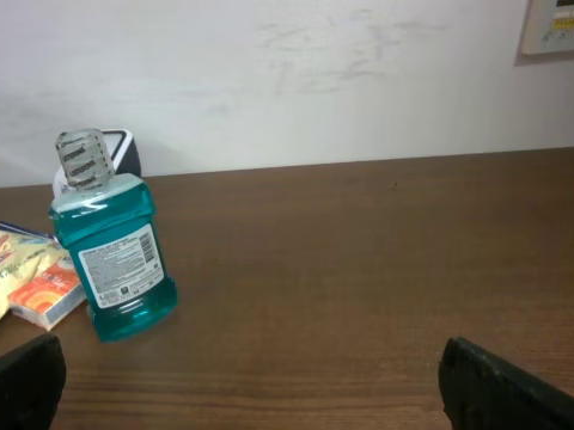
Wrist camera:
Is the gripper's horizontal pixel coordinate larger or smaller than the bottle located at (101, 214)'s, when x is measured from the right edge of the camera image?
A: smaller
B: larger
A
If the bottle located at (101, 214) were moved across to the opposite side of the gripper, which way would it go in the image, left or right?
A: left
B: right
B
